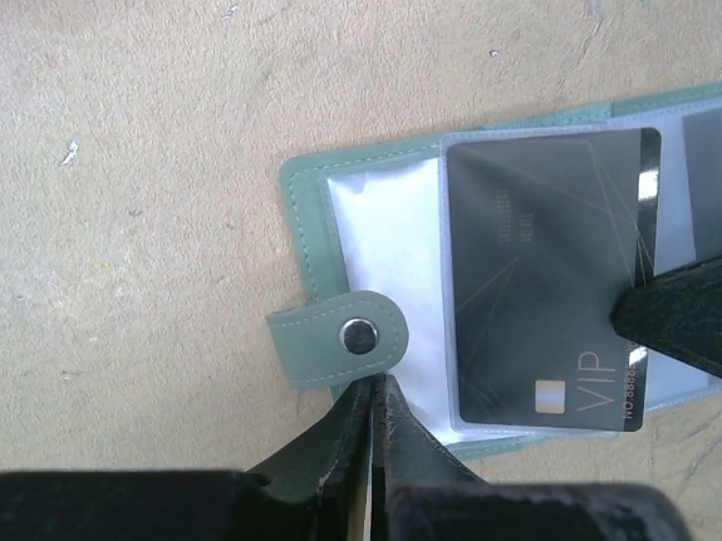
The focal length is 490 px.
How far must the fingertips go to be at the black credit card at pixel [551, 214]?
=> It's 7 centimetres.
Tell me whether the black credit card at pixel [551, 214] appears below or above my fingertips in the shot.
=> In the shot, the black credit card at pixel [551, 214] is above the fingertips.
